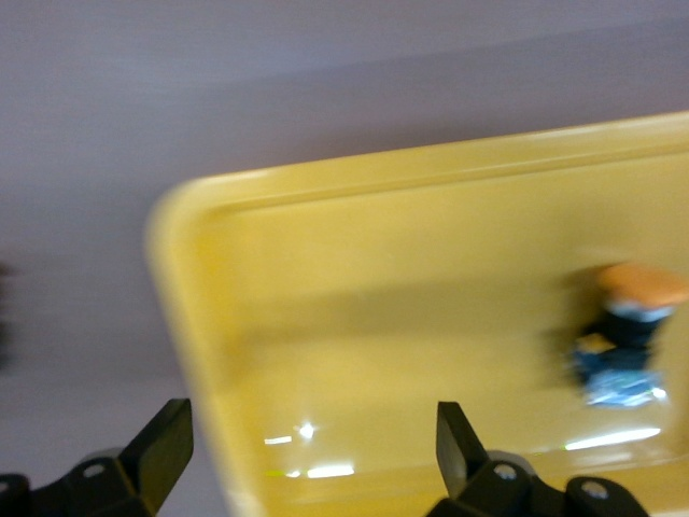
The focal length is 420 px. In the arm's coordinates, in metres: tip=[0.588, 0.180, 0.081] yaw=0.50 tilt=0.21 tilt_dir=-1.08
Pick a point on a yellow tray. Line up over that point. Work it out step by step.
Yellow tray: at (342, 295)
Where the gripper would land: (327, 313)
Offset right in the image ≈ 0.010 m
Offset up in the image ≈ 0.012 m
Image right, in the arm's axes = (cos(yaw), sin(yaw)) = (cos(0.50), sin(0.50)) = (0.878, 0.479)
Image up, in the arm's axes = (-sin(yaw), cos(yaw)) = (-0.479, 0.878)
Move = offset right · image right + offset up · image up = 0.010 · (0.878, 0.479) + 0.012 · (-0.479, 0.878) = (0.003, 0.015) m
New position = tip + move = (0.588, 0.180) + (0.003, 0.015) = (0.591, 0.195) m
Length of the move = √(0.003² + 0.015²) = 0.015 m
Lined up to begin with (within 0.02 m)? 0.015 < 0.02, so yes
